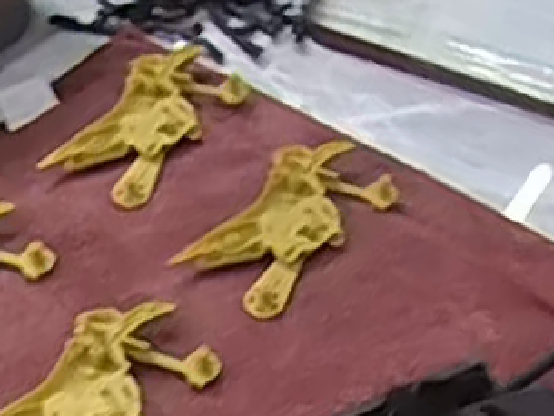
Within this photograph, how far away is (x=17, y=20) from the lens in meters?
0.59

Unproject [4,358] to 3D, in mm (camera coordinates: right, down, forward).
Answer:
(-108, 60, 444)

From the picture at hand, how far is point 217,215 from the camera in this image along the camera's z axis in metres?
0.50

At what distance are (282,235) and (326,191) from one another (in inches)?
1.40

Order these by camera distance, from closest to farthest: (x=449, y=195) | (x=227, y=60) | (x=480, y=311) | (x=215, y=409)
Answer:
(x=215, y=409) < (x=480, y=311) < (x=449, y=195) < (x=227, y=60)

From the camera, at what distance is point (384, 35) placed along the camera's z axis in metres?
0.60

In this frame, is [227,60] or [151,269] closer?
[151,269]

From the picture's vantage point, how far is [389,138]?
0.56 meters

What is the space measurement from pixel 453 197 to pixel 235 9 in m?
0.17

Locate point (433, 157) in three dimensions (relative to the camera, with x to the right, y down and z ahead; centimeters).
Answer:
(7.8, -2.5, 55.6)

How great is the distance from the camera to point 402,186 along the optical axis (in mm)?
530

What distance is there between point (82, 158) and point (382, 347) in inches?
6.46

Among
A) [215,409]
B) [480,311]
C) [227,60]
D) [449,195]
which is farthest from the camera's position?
[227,60]

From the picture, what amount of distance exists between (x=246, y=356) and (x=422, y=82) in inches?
8.15

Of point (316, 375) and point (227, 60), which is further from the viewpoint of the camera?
point (227, 60)

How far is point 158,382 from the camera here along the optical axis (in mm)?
437

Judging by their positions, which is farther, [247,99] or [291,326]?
[247,99]

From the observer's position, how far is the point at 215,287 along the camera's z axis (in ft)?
1.55

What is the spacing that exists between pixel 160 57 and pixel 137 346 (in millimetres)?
181

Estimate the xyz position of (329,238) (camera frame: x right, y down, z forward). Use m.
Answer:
(0.023, 0.014, 0.490)

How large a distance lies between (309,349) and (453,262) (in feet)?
0.27

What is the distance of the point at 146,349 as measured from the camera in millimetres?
439

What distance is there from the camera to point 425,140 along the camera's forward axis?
1.832 feet
